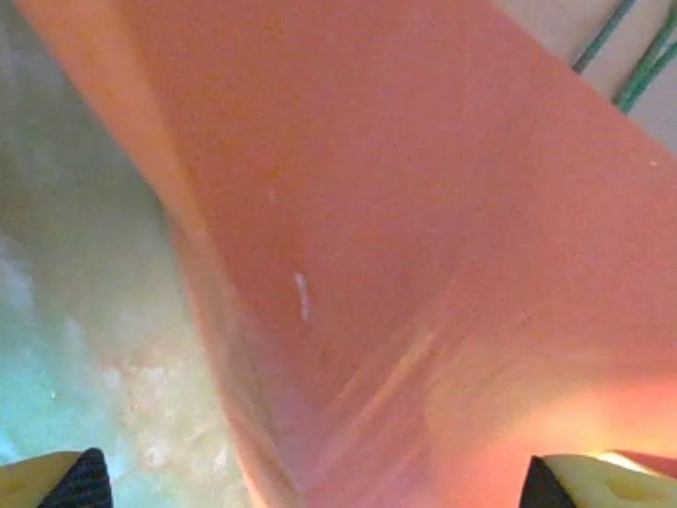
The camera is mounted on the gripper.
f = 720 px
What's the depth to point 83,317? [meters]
0.126m
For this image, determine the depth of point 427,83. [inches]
6.5in
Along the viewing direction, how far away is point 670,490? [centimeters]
8.0cm
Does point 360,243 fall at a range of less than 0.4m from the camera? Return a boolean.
true
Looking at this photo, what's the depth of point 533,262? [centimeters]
19.6cm
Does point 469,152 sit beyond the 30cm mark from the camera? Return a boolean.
false
